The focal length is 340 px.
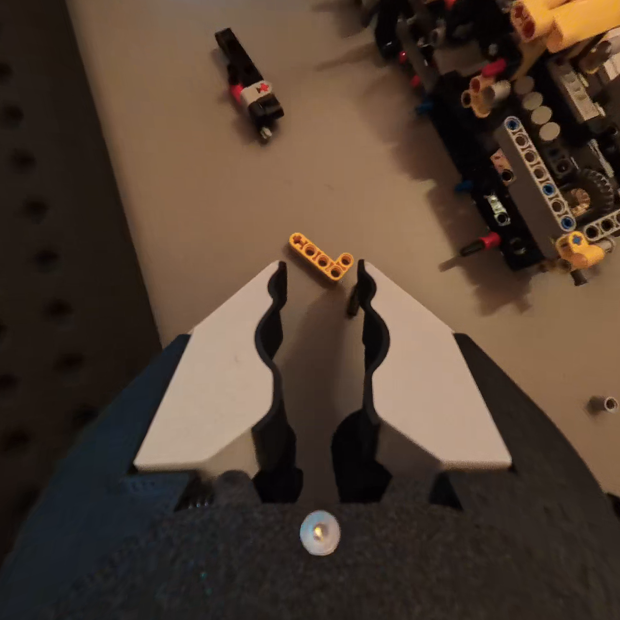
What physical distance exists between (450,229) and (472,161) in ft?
0.115

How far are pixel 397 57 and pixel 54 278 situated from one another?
20.3cm

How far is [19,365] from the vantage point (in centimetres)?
13.4

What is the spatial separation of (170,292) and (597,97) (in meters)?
0.229

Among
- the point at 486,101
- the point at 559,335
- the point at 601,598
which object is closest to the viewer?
the point at 601,598

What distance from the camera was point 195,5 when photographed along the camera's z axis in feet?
0.593

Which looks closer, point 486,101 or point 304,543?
point 304,543

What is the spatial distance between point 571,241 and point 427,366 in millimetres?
103

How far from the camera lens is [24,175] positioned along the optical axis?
0.469ft

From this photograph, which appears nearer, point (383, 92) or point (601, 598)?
point (601, 598)

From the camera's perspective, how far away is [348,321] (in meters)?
0.165

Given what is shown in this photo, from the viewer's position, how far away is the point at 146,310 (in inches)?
5.98

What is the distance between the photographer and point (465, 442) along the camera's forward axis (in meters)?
0.065

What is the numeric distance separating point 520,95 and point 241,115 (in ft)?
0.441

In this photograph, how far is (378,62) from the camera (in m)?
0.184

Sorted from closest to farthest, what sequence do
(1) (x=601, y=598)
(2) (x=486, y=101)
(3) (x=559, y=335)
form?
(1) (x=601, y=598) < (2) (x=486, y=101) < (3) (x=559, y=335)

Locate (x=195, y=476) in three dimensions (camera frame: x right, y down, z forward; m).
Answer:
(-0.020, 0.030, 0.063)

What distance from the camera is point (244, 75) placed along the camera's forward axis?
16.4 centimetres

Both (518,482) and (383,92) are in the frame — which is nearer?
(518,482)

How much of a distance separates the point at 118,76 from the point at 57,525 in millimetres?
200

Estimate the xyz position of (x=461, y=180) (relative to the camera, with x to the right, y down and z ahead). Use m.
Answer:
(0.083, -0.071, 0.177)

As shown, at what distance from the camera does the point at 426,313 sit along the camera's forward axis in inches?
3.95

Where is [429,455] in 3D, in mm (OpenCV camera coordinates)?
(23, 27, 63)
